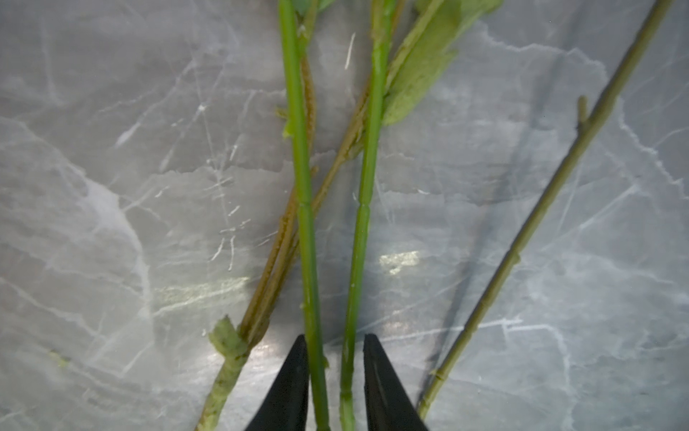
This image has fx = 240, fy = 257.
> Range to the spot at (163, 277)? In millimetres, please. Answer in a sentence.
The distance between the lens and the spot at (163, 277) is 95 millimetres.
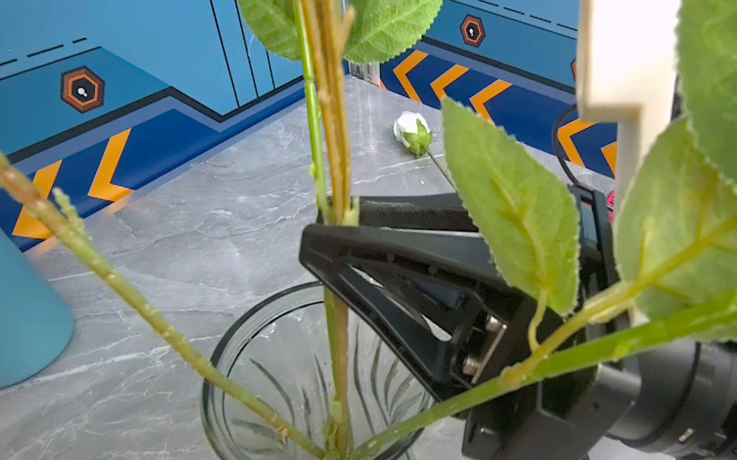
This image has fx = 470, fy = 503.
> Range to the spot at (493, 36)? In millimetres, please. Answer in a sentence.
The distance between the lens and the spot at (493, 36) is 765 millimetres.
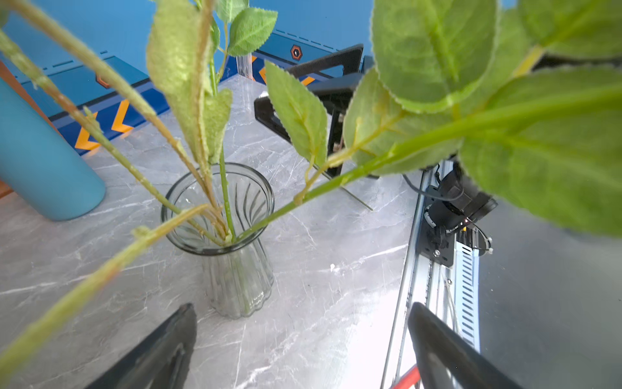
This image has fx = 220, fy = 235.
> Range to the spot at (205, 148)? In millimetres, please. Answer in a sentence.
The distance between the lens and the spot at (205, 148) is 105 millimetres.
